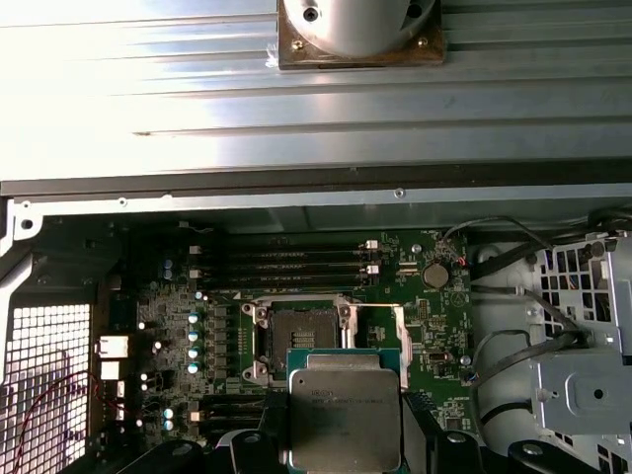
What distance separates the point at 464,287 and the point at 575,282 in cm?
8.0

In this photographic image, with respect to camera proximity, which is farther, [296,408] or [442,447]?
[296,408]

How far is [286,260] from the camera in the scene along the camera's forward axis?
1.106ft

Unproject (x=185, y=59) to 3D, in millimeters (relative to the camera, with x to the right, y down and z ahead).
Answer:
(-128, -179, 380)

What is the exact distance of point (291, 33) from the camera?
372 mm

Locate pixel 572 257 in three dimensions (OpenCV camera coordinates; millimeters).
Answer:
(192, 11, 290)

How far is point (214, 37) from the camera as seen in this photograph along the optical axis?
382 millimetres

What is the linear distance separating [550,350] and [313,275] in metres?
0.180

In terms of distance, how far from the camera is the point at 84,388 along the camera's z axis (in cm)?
29.1

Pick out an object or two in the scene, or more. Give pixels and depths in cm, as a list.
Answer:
- round coin battery [434,273]: 32.7 cm
- green motherboard [434,341]: 32.6 cm

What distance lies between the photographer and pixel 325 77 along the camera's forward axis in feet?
1.219

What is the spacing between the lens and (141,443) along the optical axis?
1.054ft

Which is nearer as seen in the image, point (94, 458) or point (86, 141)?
point (94, 458)

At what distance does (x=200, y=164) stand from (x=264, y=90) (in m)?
0.093

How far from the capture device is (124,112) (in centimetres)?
37.5

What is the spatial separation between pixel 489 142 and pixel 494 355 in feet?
0.625

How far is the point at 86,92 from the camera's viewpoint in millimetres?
379

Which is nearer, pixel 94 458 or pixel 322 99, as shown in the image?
pixel 94 458
